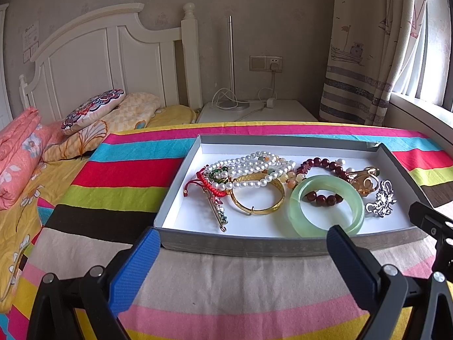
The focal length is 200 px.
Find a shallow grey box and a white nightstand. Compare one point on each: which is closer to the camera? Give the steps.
Shallow grey box: pixel (175, 239), depth ≈ 15.9 cm
White nightstand: pixel (287, 110), depth ≈ 91.6 cm
Compare the depths: 15.9 < 91.6
Closer to the camera: shallow grey box
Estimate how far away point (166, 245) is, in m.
0.168
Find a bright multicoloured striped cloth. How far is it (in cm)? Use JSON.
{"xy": [277, 319], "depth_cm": 11.9}
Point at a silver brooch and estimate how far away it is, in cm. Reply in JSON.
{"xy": [381, 207], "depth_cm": 19.5}
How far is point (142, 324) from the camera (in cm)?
10.9
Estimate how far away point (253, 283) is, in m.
0.146
